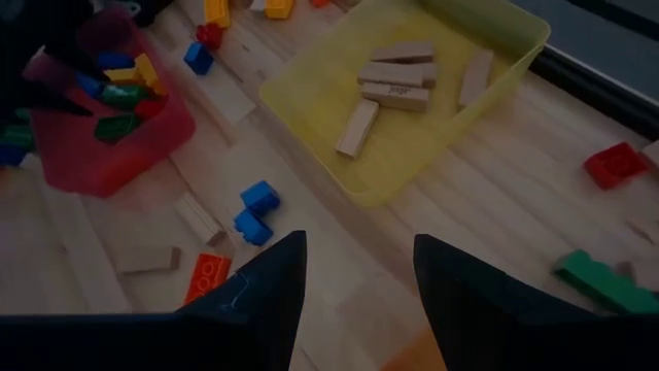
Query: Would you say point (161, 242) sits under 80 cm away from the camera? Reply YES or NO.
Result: YES
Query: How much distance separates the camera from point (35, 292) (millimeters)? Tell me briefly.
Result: The estimated depth of point (35, 292) from the camera is 431 mm.
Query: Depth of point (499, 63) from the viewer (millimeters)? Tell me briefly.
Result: The camera sees point (499, 63) at a depth of 385 mm.
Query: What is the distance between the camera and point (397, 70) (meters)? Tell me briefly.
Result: Point (397, 70) is at a depth of 0.384 m.
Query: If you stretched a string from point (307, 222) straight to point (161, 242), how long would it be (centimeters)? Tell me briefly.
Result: The Euclidean distance from point (307, 222) to point (161, 242) measures 19.0 cm.
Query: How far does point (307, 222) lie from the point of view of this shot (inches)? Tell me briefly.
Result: The range from the camera to point (307, 222) is 14.8 in.
